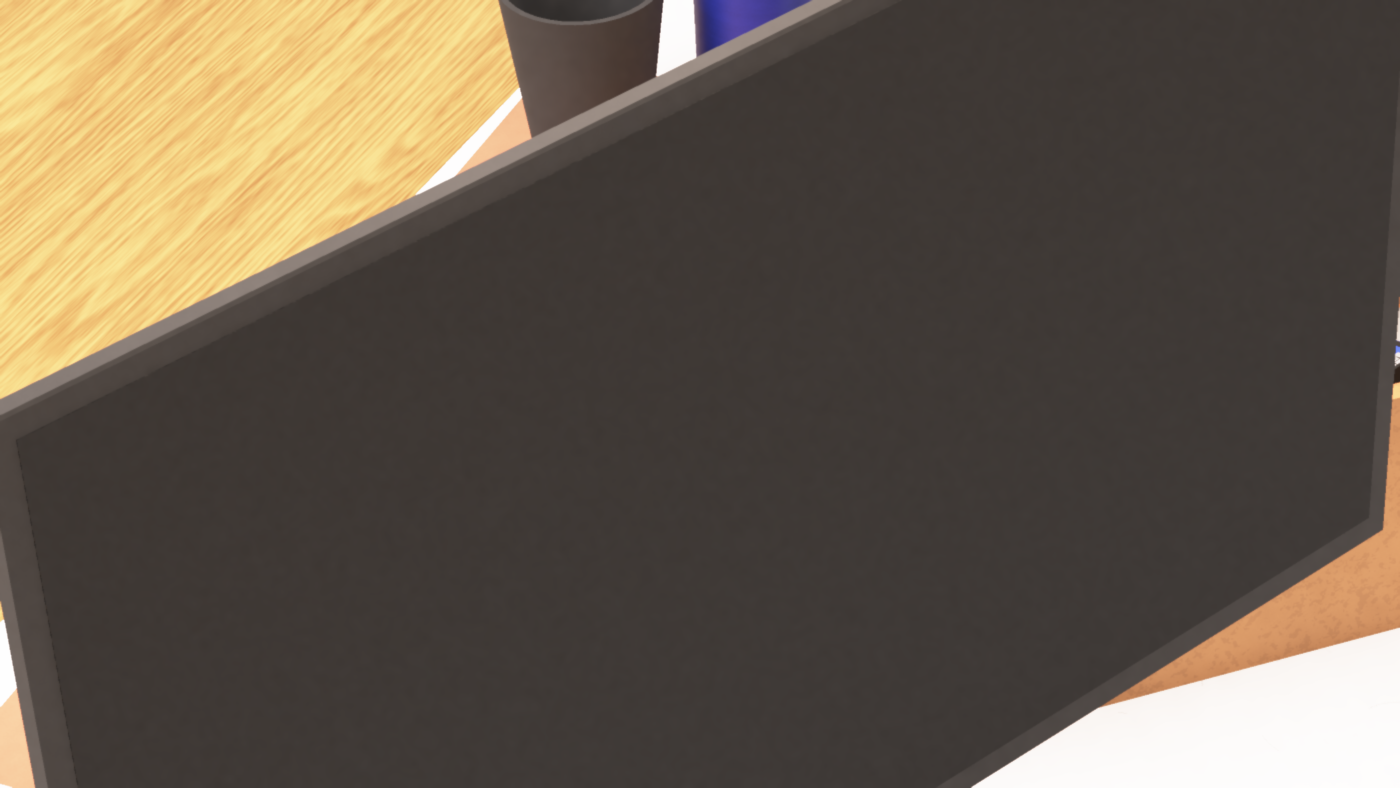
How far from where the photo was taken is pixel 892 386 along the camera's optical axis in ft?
4.420

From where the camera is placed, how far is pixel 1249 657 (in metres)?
1.706

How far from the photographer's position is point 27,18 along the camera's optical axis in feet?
10.951

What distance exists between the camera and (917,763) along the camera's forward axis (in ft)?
4.765

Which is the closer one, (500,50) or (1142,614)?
(1142,614)

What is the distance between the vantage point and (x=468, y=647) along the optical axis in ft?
4.165

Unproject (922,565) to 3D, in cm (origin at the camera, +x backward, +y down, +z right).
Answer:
(-140.2, 5.7, 7.3)

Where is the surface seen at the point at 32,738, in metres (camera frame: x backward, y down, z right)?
(-1.173, 0.095, -0.184)

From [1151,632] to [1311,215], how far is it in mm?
163

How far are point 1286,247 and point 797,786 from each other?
251mm

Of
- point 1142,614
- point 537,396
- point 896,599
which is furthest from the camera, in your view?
point 1142,614

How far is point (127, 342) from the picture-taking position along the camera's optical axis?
1129mm

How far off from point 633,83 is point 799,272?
2.294ft

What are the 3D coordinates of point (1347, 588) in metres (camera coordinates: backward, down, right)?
(-1.701, 0.078, 0.259)

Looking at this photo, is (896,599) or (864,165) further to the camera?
(896,599)

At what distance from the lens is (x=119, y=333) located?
3.000 metres

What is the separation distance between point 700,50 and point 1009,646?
2.019ft

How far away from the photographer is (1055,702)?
1.491m

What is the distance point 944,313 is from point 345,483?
0.235m

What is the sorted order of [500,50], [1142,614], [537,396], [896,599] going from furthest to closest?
[500,50] > [1142,614] > [896,599] > [537,396]

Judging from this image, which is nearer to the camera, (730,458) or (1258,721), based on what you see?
(730,458)

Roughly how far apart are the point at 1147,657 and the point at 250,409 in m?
0.462

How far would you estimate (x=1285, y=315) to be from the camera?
147.5 cm
